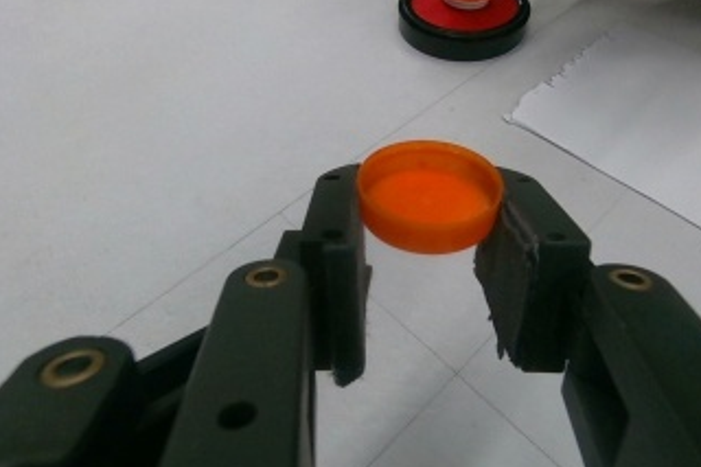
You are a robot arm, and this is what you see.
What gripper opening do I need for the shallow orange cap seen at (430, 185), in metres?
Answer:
0.031 metres.
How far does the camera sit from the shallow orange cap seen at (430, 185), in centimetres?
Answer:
11.0 centimetres.
